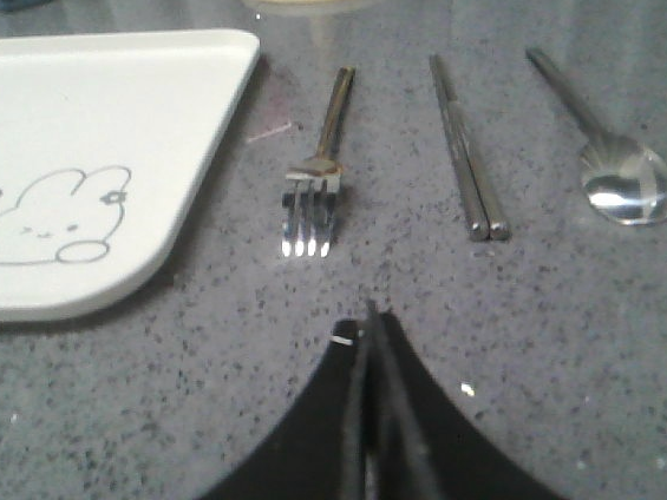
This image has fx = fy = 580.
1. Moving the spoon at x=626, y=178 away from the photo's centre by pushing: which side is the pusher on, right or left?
Left.
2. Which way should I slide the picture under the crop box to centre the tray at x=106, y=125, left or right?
Right.
